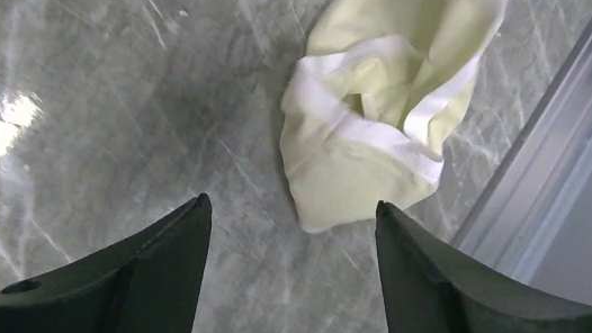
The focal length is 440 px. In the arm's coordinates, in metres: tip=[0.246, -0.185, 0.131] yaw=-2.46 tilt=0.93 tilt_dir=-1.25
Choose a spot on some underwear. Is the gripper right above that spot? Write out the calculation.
Underwear: pixel (368, 133)
Spot straight below the gripper: (212, 180)
Gap right in the picture ~ 0.068 m
Gap up in the picture ~ 0.027 m
Picture right, in the arm's axes = (cos(yaw), sin(yaw)) = (cos(-2.46), sin(-2.46)) = (-0.777, -0.630)
Picture up, in the arm's axes = (-sin(yaw), cos(yaw)) = (0.630, -0.777)
Move = gap right * picture right + gap up * picture up = 0.068 * (-0.777, -0.630) + 0.027 * (0.630, -0.777) = (-0.036, -0.064) m
Target = tip + move = (0.246, -0.185) + (-0.036, -0.064) = (0.210, -0.249) m
Distance to move = sqrt((-0.036)**2 + (-0.064)**2) = 0.073 m
Lined up (within 0.02 m)? 0.073 >= 0.02, so no
